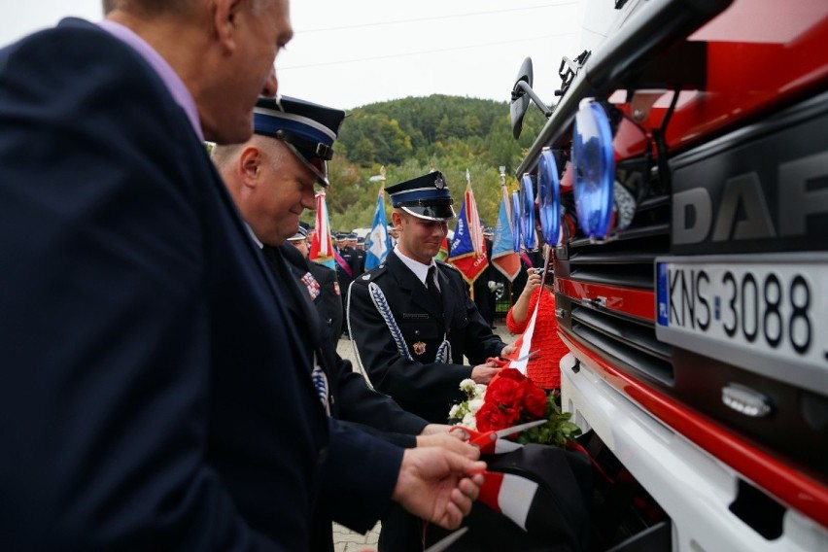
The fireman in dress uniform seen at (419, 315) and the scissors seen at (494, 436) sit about 1080 millimeters from each other.
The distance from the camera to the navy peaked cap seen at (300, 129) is 1884 millimeters.
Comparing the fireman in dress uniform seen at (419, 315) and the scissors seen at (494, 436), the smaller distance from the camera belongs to the scissors.
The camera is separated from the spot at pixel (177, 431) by 962 millimeters.
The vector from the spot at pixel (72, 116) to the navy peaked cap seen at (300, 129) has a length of 957 millimeters.
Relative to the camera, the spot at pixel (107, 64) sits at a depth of 979 millimeters.
